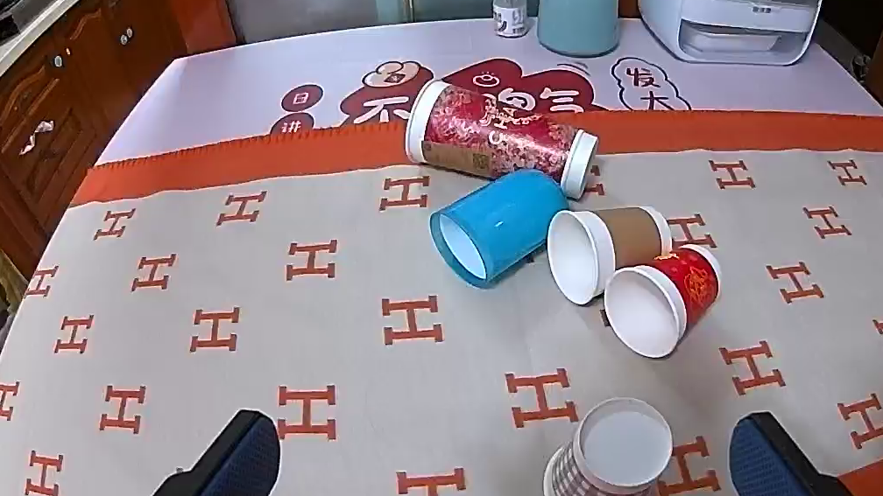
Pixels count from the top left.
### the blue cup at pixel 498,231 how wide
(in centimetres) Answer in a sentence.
Edge to edge, the blue cup at pixel 498,231 spans 7.0cm.

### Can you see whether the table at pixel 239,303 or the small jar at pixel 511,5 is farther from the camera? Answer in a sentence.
Of the table at pixel 239,303 and the small jar at pixel 511,5, the one with the larger depth is the small jar.

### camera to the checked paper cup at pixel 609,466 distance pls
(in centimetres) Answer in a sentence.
The checked paper cup at pixel 609,466 is at a depth of 27.1cm.

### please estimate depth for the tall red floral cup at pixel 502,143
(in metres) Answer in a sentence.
From where the picture was taken, the tall red floral cup at pixel 502,143 is about 0.485m away.

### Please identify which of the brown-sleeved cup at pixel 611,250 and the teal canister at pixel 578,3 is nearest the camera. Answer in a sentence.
Depth-wise, of the brown-sleeved cup at pixel 611,250 and the teal canister at pixel 578,3, the nearer is the brown-sleeved cup.

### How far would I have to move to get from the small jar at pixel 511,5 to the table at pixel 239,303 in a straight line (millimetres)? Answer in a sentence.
In the real scene, the small jar at pixel 511,5 and the table at pixel 239,303 are separated by 552mm, point to point.

